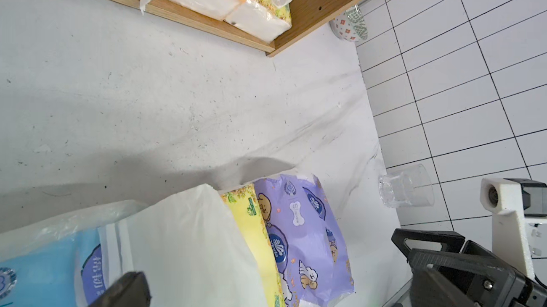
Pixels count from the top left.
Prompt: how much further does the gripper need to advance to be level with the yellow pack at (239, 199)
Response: 12.9 cm.

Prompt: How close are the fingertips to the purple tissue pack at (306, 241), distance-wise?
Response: 19.7 cm.

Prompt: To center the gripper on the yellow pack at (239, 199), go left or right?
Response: Left.

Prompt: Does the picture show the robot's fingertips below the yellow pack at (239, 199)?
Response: Yes.

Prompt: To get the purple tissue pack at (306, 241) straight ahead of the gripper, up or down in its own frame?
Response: Down.

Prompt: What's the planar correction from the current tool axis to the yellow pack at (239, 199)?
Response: Left by 2.5 cm, then down by 8.1 cm.

